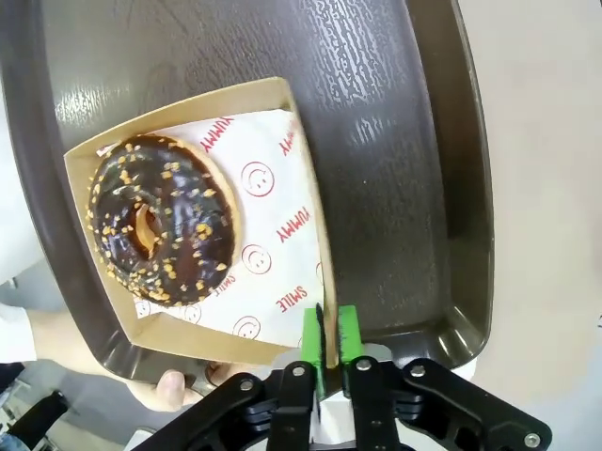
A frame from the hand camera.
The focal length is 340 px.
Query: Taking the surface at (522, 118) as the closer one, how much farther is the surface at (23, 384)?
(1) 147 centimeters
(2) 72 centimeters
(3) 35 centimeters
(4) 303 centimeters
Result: (1)
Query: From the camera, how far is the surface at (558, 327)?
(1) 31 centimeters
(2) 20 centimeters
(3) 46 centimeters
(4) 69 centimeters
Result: (3)
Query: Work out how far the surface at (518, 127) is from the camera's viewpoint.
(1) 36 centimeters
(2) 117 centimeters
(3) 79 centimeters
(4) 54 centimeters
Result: (1)
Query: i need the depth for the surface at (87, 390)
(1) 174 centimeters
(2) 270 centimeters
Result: (1)
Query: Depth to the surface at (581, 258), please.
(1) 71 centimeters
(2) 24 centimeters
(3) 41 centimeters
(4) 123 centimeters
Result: (3)
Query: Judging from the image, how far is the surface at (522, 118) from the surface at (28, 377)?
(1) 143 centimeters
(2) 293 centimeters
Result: (2)
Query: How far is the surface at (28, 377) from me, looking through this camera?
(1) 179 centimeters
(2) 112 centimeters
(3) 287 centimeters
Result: (1)
